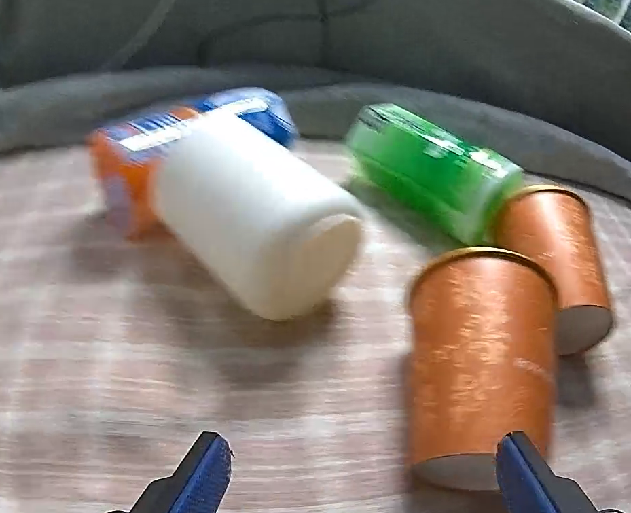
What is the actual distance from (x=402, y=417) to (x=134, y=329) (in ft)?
0.43

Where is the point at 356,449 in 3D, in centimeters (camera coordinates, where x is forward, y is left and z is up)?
(15.7, -1.6, -7.8)

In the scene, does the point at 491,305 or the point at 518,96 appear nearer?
the point at 491,305

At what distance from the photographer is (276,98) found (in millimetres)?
264

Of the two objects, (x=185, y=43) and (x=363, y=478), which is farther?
(x=185, y=43)

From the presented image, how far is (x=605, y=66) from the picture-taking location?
1.144 ft

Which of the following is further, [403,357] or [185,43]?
[185,43]

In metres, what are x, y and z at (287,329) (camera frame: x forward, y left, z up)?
(0.201, 0.014, -0.035)

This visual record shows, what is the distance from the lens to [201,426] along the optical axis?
156mm

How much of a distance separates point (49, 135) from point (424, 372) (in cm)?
35.2

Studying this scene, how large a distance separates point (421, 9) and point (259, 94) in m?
0.18

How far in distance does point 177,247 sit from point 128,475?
13.1 cm

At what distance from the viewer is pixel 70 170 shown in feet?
0.94

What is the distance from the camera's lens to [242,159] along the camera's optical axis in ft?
0.61

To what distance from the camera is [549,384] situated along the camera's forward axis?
13.1 centimetres

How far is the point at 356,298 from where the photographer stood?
22.3 cm

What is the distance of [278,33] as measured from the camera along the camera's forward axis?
333 mm
